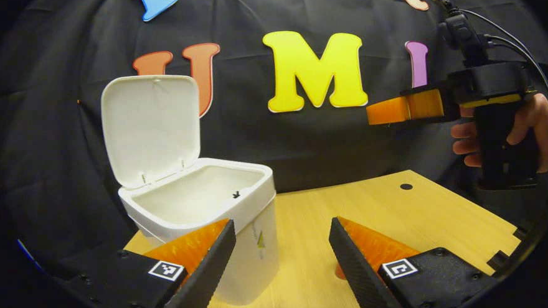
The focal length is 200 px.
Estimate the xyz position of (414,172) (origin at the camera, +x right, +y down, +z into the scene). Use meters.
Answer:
(0.612, 0.106, 0.715)

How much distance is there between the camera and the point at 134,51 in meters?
0.485

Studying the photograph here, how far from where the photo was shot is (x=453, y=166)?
2.381ft

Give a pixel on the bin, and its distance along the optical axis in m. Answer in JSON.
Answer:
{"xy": [199, 209], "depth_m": 0.391}

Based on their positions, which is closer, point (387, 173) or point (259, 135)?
point (259, 135)

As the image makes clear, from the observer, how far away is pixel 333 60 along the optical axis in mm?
567

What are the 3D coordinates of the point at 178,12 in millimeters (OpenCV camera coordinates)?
(-353, -553, 467)

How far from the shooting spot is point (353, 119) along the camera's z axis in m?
0.630

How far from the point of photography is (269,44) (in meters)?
0.538

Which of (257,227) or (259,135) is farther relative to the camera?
(259,135)

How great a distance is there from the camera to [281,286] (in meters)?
0.326

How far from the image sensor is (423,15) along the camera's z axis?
1.604 feet

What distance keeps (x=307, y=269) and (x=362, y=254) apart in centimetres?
36.0

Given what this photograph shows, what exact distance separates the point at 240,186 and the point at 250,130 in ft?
0.968

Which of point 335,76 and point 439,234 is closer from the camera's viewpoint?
point 439,234

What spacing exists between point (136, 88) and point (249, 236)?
0.290 m

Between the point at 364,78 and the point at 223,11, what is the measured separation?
0.557 metres

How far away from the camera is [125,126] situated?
0.231 metres
